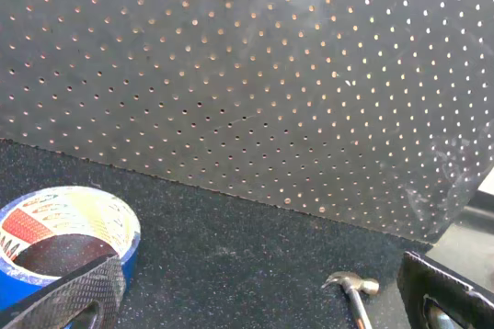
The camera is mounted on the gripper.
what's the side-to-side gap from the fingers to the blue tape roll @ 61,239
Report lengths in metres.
I'd say 0.169 m to the left.
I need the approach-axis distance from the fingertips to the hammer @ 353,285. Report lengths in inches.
5.6 in more.
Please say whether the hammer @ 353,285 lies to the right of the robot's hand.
yes
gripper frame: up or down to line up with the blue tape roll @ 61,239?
It's down.
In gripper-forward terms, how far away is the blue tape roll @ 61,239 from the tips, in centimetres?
11.4 cm in the pointing direction.
